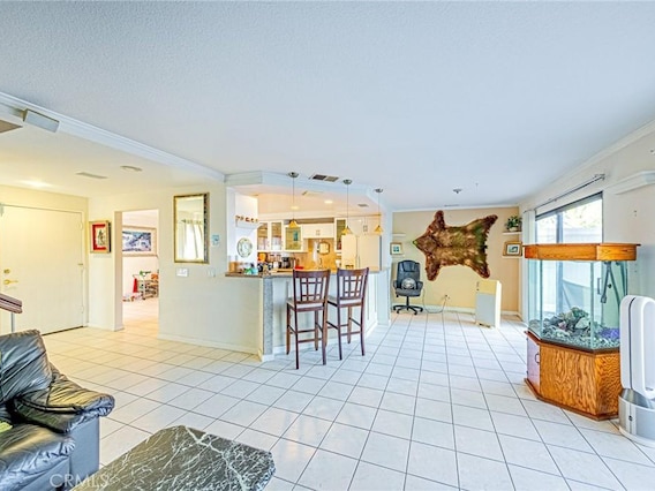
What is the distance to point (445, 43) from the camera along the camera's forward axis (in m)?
1.38

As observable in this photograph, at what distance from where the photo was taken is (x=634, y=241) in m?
2.40

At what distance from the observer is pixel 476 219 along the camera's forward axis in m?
6.33

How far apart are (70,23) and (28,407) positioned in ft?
6.58

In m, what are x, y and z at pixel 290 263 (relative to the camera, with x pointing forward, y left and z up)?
(7.73, 0.95, -0.46)

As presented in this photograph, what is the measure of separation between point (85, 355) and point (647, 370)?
5753 mm

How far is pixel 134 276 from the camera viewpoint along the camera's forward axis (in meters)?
8.42

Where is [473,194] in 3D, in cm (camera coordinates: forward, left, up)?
(507, -257, 90)

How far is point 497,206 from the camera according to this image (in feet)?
20.3

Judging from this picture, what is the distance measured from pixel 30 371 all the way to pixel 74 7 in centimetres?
202

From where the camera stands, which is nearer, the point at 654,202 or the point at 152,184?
the point at 654,202

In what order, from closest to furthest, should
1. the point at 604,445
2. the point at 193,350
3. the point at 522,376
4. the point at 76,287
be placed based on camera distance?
the point at 604,445, the point at 522,376, the point at 193,350, the point at 76,287

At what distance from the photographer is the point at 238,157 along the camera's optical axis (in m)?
3.25

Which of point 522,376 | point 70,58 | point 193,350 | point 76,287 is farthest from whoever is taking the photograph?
point 76,287

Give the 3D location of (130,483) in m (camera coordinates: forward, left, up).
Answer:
(1.18, 0.75, -0.92)

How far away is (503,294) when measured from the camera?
20.3 feet

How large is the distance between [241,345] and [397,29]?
3.88m

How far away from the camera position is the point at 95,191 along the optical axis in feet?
15.9

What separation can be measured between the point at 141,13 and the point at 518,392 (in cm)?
385

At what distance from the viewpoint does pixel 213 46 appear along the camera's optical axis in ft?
4.83

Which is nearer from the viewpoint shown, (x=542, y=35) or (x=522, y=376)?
(x=542, y=35)

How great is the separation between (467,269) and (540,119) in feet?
15.5

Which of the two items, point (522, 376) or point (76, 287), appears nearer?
point (522, 376)
